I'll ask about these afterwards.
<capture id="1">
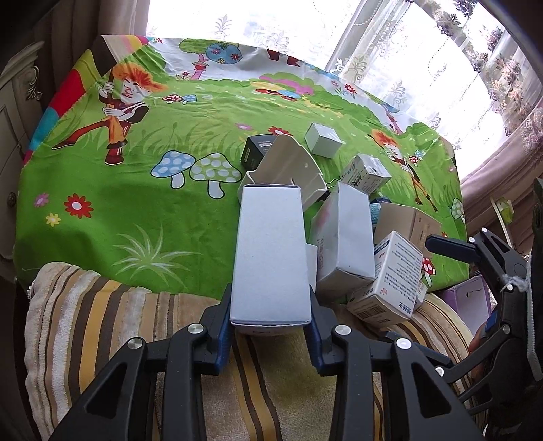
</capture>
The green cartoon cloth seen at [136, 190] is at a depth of 18cm.
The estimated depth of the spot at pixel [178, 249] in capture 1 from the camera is 17cm.
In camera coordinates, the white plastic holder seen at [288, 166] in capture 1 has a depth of 17cm.
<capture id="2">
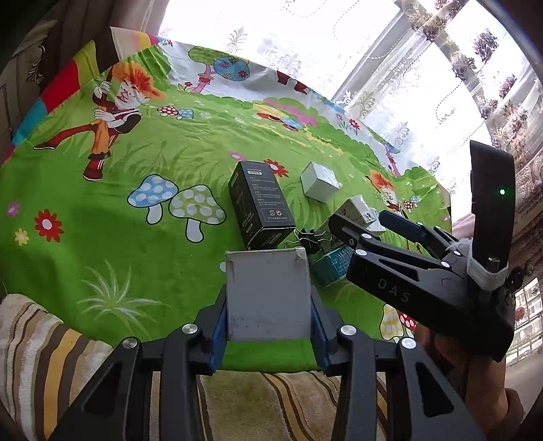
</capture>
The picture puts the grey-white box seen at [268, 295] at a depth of 9cm.
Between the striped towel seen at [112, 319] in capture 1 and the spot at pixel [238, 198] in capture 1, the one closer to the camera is the striped towel seen at [112, 319] in capture 1.
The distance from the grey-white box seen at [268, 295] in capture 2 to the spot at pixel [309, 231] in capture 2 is 14cm.
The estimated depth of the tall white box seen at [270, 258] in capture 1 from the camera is 10cm.
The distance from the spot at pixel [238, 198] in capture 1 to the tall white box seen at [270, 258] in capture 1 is 12cm.
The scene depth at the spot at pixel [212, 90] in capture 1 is 33cm.
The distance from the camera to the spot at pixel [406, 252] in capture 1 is 14cm.
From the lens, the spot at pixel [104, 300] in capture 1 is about 9cm away.
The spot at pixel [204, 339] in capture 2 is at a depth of 7cm.
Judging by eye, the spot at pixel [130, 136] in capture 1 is 21cm from the camera.
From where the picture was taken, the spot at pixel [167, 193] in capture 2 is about 19cm away.
